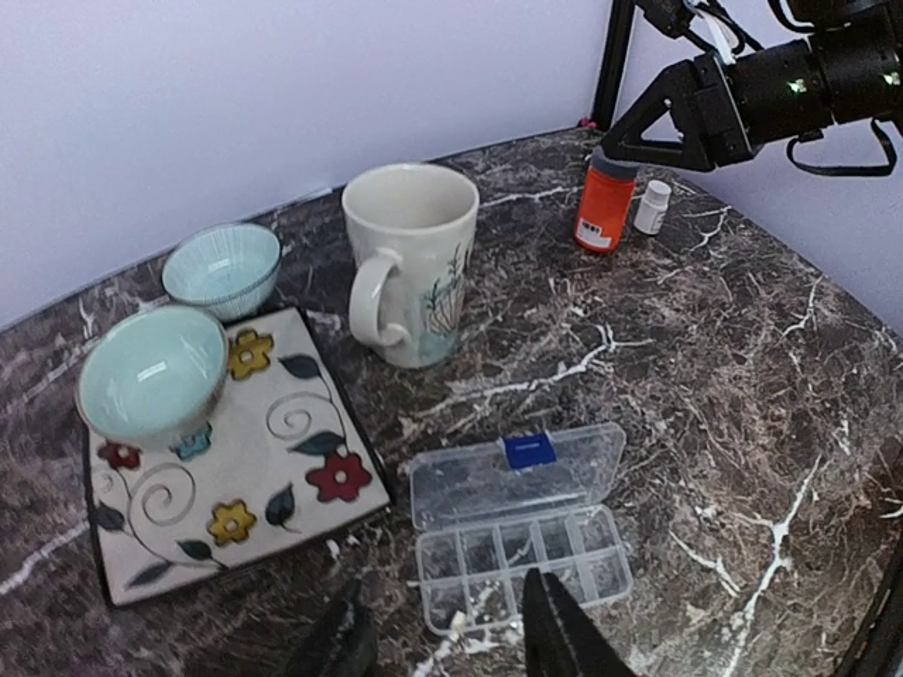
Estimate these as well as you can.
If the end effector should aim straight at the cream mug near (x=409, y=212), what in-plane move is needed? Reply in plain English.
Correction is 2.8 centimeters to the left and 2.9 centimeters up.
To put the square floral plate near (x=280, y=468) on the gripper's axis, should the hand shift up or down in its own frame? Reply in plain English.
For pointing at the square floral plate near (x=280, y=468), the required vertical shift in the gripper's own frame is down.
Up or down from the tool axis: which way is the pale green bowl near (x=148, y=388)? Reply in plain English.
To aim directly at the pale green bowl near (x=148, y=388), the end effector must shift, in its own frame, down.
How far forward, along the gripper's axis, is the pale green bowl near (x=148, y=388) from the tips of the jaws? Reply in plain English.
Around 20.9 centimeters to go.
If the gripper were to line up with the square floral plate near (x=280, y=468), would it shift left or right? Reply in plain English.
The answer is left.
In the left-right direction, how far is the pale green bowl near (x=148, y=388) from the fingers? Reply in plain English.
Around 22.0 centimeters to the left.
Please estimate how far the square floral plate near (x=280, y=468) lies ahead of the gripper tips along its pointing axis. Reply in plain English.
Looks like 18.6 centimeters.
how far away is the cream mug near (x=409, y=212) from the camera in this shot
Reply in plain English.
The depth is 36.7 centimeters.
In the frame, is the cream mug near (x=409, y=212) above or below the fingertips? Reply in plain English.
In the frame, the cream mug near (x=409, y=212) is above the fingertips.
